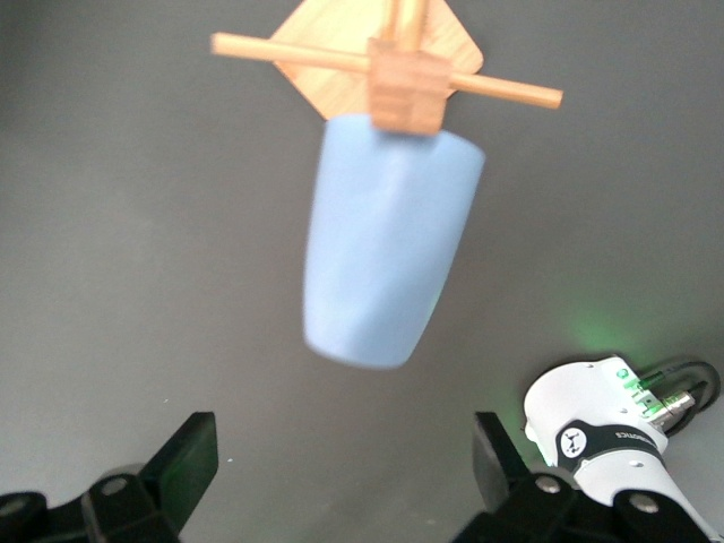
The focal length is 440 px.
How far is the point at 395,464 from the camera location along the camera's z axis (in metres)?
0.741

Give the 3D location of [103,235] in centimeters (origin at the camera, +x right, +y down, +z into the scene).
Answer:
(-32.5, -4.6, 54.0)

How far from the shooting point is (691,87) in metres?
0.460

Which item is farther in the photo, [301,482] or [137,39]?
[301,482]

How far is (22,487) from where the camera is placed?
76.6 centimetres

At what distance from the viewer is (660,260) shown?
0.556 m

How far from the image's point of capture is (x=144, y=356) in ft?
2.069

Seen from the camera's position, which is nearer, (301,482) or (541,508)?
(541,508)

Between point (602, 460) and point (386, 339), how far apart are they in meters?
0.454

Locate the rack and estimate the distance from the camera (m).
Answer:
(402, 80), 0.154 m

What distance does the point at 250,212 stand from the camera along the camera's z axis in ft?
1.724

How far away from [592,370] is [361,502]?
465 mm

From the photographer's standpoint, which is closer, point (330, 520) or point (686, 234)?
point (686, 234)

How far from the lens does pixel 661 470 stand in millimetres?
489

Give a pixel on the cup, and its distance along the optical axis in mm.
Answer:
[390,255], 179 mm

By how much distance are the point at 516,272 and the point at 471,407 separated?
0.790ft

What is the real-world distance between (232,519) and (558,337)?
2.198 feet

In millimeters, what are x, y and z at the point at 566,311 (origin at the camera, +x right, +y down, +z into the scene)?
(274, 52, 593)

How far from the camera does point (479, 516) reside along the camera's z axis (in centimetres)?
8.8
